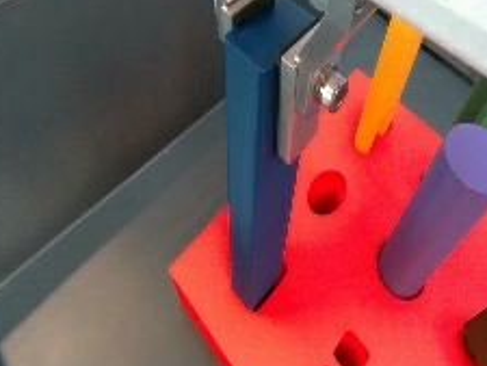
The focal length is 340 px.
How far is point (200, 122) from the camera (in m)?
0.361
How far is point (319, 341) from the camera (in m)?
0.221
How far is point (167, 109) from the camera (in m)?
0.333
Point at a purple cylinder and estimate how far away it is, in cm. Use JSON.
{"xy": [472, 170], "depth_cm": 15.8}
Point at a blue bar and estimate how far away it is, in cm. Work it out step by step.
Pixel: (260, 185)
Edges: (241, 296), (272, 8)
Apparent size = √((272 - 241)² + (296 - 8)²) = 290 px
Actual size ≈ 14.0 cm
Depth = focal length · actual size / apparent size = 340 · 14.0 / 290 = 16.4 cm
